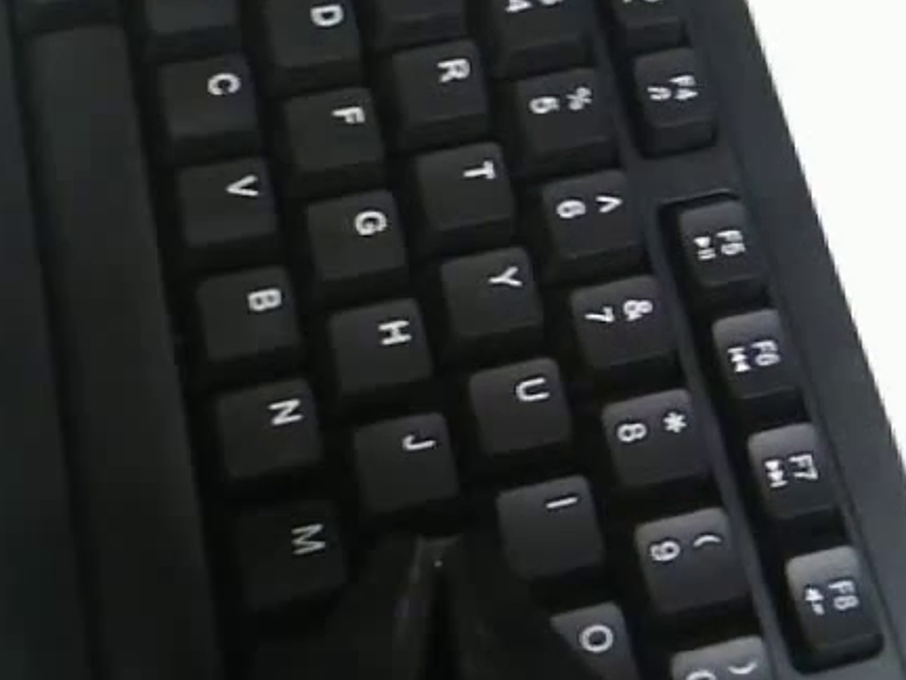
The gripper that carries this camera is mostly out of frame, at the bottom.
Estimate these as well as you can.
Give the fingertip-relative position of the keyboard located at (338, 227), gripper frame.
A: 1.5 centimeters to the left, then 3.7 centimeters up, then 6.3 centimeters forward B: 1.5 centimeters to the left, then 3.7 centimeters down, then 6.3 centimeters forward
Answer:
A: 1.5 centimeters to the left, then 3.7 centimeters up, then 6.3 centimeters forward
